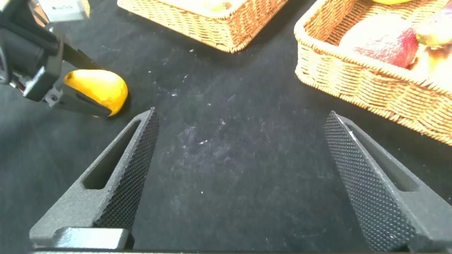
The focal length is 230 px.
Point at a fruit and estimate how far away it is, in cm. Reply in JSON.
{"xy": [380, 38], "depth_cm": 21.0}
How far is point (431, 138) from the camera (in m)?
0.22
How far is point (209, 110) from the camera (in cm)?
31.9
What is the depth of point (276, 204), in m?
0.23
